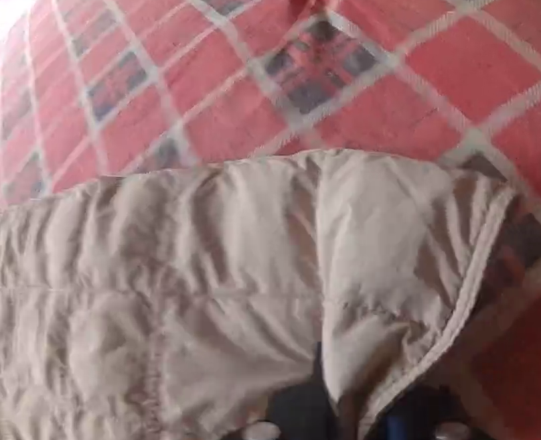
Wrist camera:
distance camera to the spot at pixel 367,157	127 mm
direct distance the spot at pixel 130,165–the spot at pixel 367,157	120 mm
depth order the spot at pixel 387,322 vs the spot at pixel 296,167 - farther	the spot at pixel 296,167
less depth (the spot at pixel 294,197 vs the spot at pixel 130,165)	the spot at pixel 294,197
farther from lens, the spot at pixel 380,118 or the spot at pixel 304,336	the spot at pixel 380,118
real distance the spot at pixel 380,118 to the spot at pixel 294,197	46 mm
